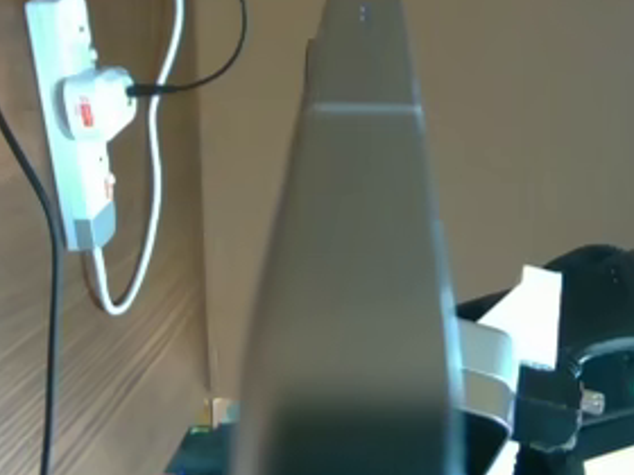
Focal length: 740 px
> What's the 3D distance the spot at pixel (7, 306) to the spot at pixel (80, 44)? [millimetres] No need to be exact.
200
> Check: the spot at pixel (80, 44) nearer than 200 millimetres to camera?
No
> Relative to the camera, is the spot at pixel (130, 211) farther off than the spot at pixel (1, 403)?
Yes
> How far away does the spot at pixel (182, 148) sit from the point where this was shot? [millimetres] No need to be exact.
885
